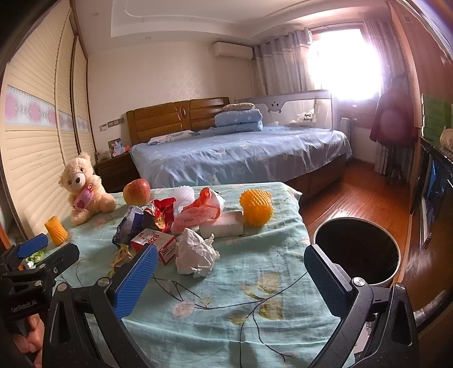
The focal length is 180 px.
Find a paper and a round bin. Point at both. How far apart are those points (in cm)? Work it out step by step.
Paper: pixel (197, 256), depth ≈ 22.8 cm
Round bin: pixel (364, 248), depth ≈ 31.7 cm
Offset in the image plane ≈ 37.4 cm
Depth offset = 31.7 - 22.8 = 8.9 cm
Total distance = √(offset in the image plane² + depth offset²) = √(37.4² + 8.9²) = 38.4 cm
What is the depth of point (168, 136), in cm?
220.9
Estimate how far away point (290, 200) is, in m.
0.41
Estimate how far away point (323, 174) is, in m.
1.27
